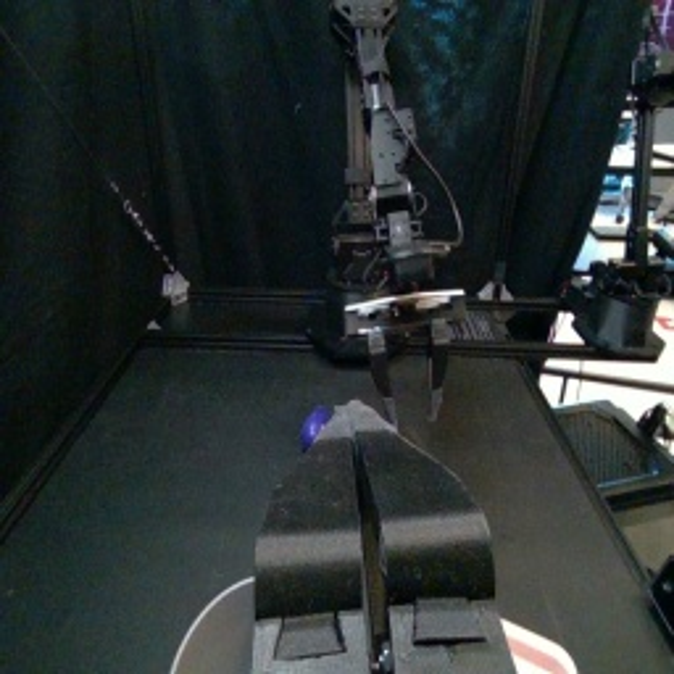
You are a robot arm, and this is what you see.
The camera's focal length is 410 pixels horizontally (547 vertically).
- Guess how far pixel (396, 380) is from the lens. In inches, please.
- Pixel (396, 380) sits about 29.6 inches away.
